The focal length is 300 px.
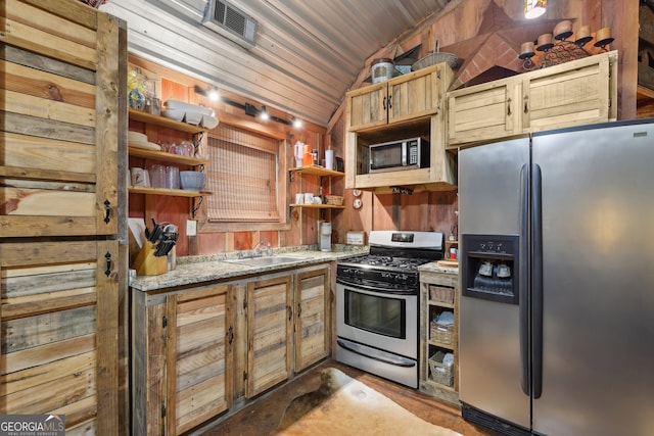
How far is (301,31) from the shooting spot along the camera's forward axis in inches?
108

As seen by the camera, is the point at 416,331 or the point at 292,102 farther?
the point at 292,102

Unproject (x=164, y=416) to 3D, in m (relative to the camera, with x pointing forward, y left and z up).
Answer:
(1.72, 0.92, -1.12)

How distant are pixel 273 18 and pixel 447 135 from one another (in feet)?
5.68

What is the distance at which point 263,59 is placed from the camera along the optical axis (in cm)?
274

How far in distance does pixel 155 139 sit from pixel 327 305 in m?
1.99

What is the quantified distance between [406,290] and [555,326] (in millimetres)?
966

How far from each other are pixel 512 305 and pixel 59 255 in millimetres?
2487

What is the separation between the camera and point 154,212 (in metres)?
2.24

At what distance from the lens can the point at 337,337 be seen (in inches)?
113

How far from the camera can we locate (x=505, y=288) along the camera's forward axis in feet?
6.39

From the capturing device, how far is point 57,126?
4.72ft

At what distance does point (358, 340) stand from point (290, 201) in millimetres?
1582

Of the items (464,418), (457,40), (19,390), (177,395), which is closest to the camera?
(19,390)

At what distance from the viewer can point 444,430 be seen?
6.48 feet

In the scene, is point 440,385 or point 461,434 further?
point 440,385

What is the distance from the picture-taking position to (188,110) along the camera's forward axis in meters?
2.20

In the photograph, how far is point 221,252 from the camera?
2.69 m

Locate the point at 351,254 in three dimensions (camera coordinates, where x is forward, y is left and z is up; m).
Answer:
(3.14, -0.25, -0.38)

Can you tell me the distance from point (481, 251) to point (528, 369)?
0.73m

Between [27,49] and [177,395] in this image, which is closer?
[27,49]

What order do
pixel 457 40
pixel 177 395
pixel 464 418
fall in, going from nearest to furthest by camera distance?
pixel 177 395 → pixel 464 418 → pixel 457 40

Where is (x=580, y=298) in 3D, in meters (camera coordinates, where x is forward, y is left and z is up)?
(1.67, -1.39, -0.44)
